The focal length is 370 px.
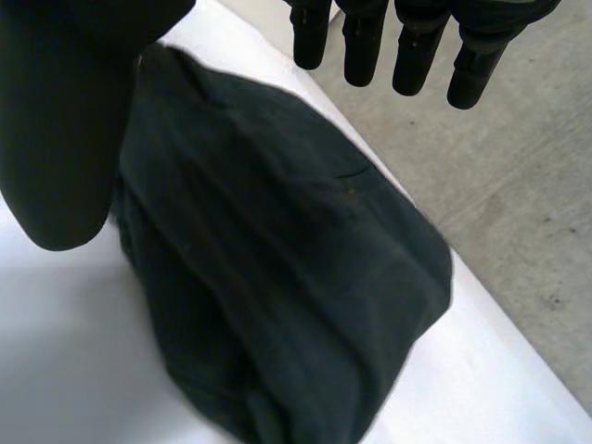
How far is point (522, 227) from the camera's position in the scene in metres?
0.636

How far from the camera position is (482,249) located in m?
0.671

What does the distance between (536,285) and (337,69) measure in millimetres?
632

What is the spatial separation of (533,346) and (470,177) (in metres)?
0.311

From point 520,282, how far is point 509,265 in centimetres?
3.2

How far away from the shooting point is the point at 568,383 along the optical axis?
0.582 m

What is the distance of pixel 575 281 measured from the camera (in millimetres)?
587

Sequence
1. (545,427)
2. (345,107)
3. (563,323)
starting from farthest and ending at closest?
(345,107), (563,323), (545,427)

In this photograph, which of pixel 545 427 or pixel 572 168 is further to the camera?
pixel 572 168

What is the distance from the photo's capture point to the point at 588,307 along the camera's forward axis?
1.887 feet

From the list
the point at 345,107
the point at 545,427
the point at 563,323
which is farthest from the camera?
the point at 345,107

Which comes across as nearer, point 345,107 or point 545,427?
point 545,427

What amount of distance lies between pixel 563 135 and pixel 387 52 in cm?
39.6

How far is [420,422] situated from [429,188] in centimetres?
57.6

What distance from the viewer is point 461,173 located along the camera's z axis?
70.3 cm

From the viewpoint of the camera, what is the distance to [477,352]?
0.383m

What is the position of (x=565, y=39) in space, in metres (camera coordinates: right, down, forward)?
(0.458, -0.311, 0.618)

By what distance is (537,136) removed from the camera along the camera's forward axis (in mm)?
633

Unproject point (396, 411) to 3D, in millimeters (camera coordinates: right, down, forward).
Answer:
(60, 113, 218)

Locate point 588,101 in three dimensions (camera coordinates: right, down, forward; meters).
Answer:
(0.477, -0.197, 0.594)

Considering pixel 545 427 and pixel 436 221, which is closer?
pixel 545 427

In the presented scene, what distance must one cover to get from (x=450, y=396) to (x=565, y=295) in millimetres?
454

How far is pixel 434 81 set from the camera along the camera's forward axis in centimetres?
74.6
